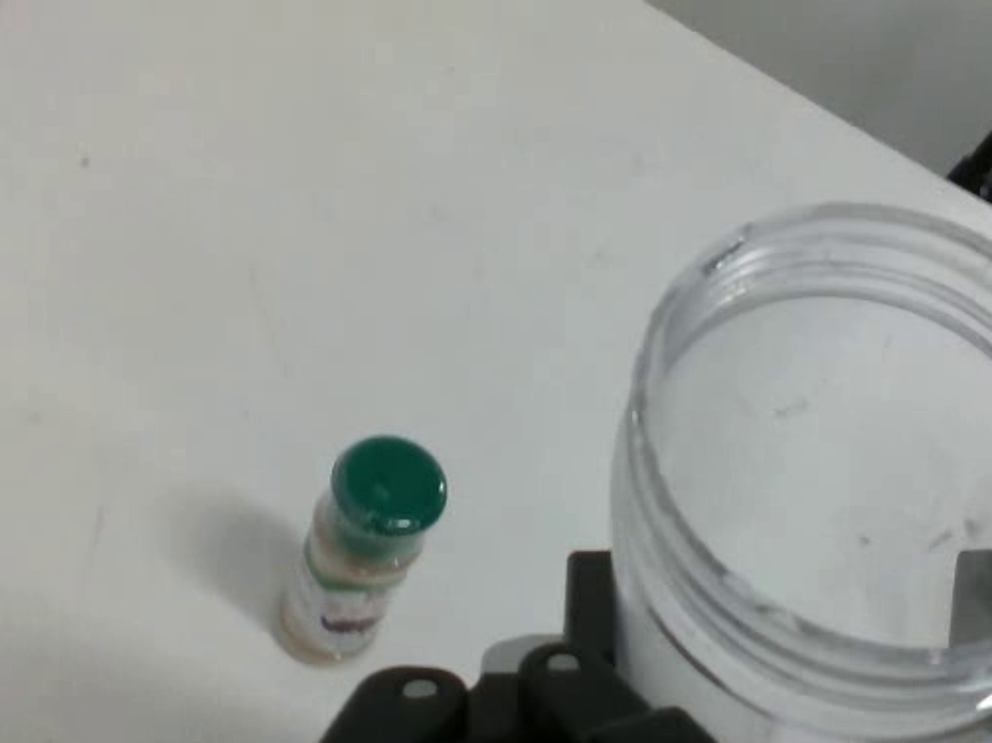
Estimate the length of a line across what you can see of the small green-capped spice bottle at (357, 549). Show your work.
True size ≈ 3.5 cm
Edges: (310, 526), (406, 574)
Apparent size = √((406 - 310)² + (574 - 526)²) = 107 px
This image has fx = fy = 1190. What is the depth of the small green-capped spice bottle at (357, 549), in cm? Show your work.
Depth = focal length · true size / apparent size = 1190 · 3.5 / 107 = 38.9 cm
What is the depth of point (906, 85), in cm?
101.3
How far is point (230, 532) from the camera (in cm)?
46.1
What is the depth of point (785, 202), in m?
0.685
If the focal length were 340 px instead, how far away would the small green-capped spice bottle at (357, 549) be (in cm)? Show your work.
Depth = focal length · true size / apparent size = 340 · 3.5 / 107 = 11.1 cm
